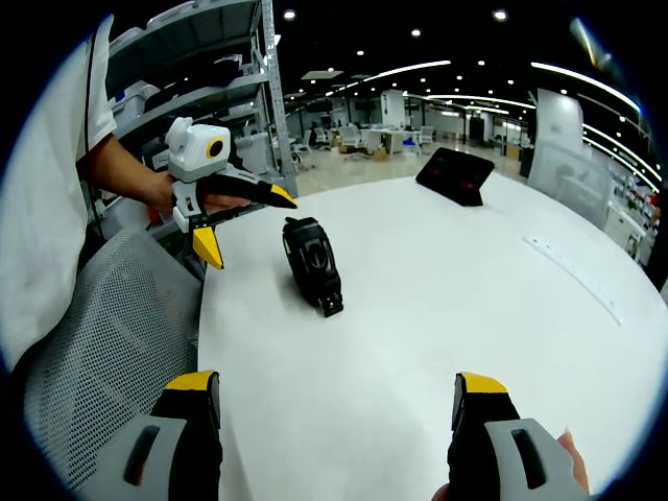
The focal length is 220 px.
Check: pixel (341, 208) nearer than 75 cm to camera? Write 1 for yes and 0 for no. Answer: 1
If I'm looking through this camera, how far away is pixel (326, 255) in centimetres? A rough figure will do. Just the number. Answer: 24
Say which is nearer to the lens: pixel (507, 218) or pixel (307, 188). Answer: pixel (507, 218)
